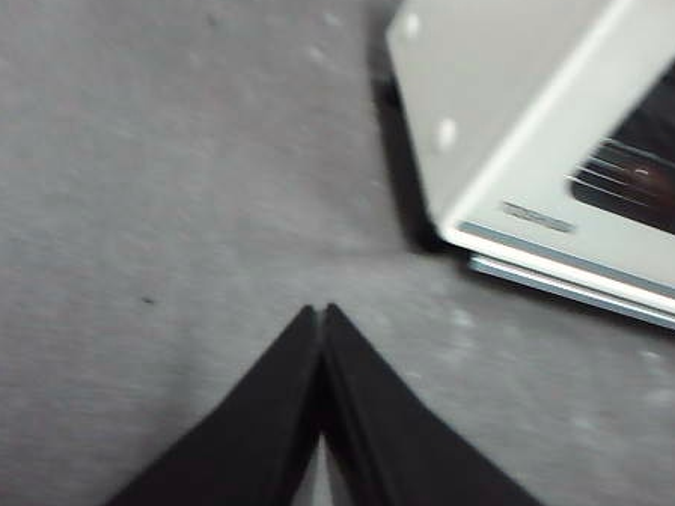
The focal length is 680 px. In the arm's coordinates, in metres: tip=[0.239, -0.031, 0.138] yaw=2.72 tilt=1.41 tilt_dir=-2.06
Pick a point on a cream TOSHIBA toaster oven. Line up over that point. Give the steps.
Cream TOSHIBA toaster oven: pixel (537, 54)
Where the gripper would land: below the picture
Error right in the picture: about 0.089 m
Error up in the picture: about 0.179 m
Picture right, in the arm's axes = (cos(yaw), sin(yaw)) = (cos(2.72), sin(2.72)) = (-0.912, 0.409)
Picture up, in the arm's axes = (-sin(yaw), cos(yaw)) = (-0.409, -0.912)
Move = error right * picture right + error up * picture up = 0.089 * (-0.912, 0.409) + 0.179 * (-0.409, -0.912) = (-0.154, -0.127) m
Target = tip + move = (0.239, -0.031) + (-0.154, -0.127) = (0.085, -0.158) m
Length of the move = sqrt((-0.154)^2 + (-0.127)^2) = 0.200 m
Already lined up (within 0.02 m)? 0.200 >= 0.02, so no
